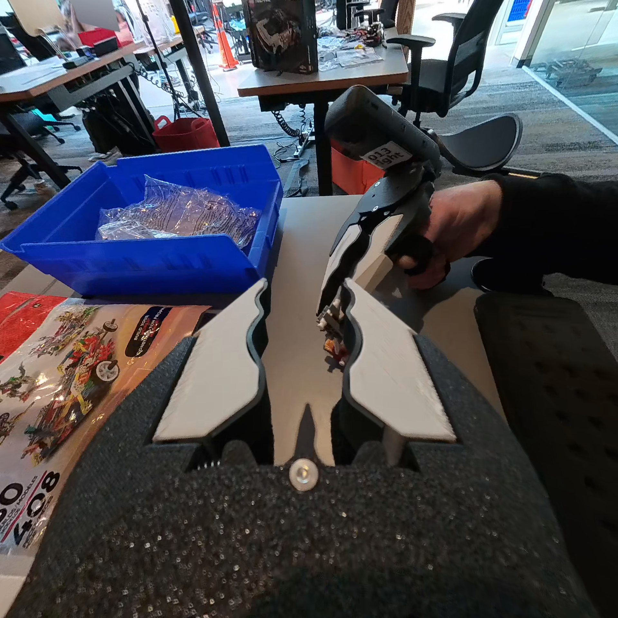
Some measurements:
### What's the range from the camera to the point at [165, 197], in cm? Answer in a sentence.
The estimated depth of the point at [165, 197] from the camera is 38.3 cm.

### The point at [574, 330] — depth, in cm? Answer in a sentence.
The point at [574, 330] sits 24.4 cm from the camera.

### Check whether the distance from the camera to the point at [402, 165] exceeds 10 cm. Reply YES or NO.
YES

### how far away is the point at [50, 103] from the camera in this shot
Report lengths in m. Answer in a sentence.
The distance between the lens and the point at [50, 103] is 1.463 m.

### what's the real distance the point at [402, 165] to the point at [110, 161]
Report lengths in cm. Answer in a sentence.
The point at [402, 165] and the point at [110, 161] are 344.0 cm apart.

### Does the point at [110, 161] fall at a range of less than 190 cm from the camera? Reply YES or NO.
NO

